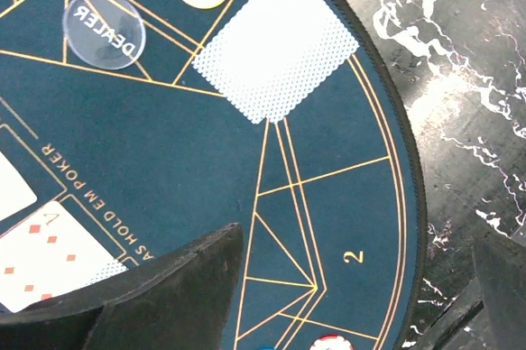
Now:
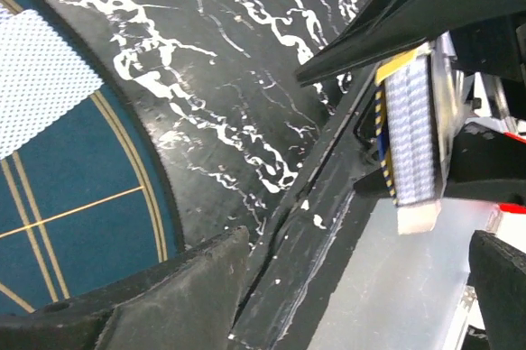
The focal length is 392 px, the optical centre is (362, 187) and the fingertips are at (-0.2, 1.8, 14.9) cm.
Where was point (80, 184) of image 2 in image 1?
[333, 150]
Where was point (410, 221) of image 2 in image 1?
out of view
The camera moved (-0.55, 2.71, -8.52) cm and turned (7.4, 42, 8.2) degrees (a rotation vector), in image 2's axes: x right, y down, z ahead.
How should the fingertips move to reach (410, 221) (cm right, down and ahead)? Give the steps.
Same point in image 1: out of view, so can't triangulate
Estimated depth: about 16.5 cm
Right of the camera = (x - centre x) * depth / focal length = (410 - 362) * 16.5 / 392 = 2.0 cm
Down from the camera = (y - centre y) * depth / focal length = (221 - 187) * 16.5 / 392 = 1.4 cm
Offset = (right, down, depth) - fingertips = (2.0, 1.4, 16.5) - (-0.2, 1.8, 14.9) = (2.2, -0.4, 1.6) cm
Between the fingers? maybe
